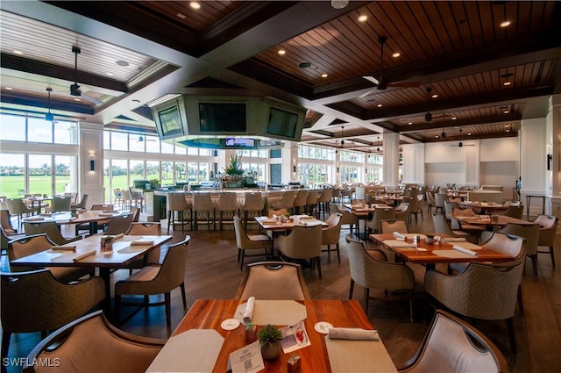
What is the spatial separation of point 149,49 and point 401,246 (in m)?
4.78

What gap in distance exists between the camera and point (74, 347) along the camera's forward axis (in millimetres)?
1226

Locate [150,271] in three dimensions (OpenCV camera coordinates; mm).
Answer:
(-1502, 981, 3014)

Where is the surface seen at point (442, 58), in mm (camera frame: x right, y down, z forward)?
(3207, -2538, 5180)

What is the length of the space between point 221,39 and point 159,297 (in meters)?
3.90

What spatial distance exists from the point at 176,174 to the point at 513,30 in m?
15.2

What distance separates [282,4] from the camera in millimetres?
3316

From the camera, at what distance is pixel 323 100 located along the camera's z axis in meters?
7.20

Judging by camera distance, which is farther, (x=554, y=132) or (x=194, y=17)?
(x=554, y=132)

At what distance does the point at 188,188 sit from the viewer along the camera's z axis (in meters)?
8.94

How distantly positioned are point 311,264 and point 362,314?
2.99 m

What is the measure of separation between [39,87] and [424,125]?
1399 cm

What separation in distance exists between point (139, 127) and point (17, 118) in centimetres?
442

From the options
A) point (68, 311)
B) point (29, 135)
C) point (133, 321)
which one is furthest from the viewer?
point (29, 135)

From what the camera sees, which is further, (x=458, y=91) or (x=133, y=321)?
(x=458, y=91)

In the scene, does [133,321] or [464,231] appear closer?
[133,321]

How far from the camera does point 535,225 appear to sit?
392cm

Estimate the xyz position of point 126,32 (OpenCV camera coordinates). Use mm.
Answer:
(-2230, -2224, 3787)

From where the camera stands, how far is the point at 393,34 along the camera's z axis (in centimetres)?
438

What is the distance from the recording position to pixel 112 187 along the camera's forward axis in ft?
43.0

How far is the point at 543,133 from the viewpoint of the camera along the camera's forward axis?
8820mm

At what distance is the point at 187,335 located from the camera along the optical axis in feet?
4.45

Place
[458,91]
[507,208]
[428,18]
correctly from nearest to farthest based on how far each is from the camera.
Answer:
[428,18]
[507,208]
[458,91]
